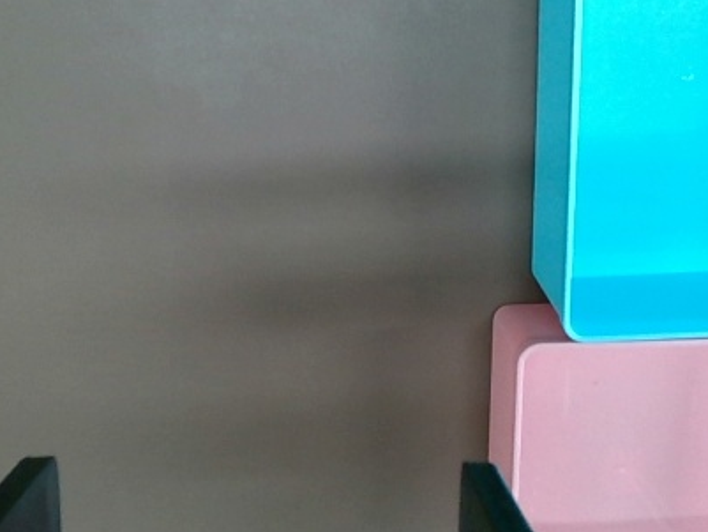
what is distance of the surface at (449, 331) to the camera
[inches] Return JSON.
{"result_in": 22.0}
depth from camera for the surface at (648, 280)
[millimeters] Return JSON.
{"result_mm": 542}
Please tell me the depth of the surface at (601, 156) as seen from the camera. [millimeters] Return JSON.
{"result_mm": 524}
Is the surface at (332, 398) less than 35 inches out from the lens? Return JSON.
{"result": true}
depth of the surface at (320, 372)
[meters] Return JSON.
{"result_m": 0.563}
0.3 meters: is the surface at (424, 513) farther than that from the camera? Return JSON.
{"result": true}
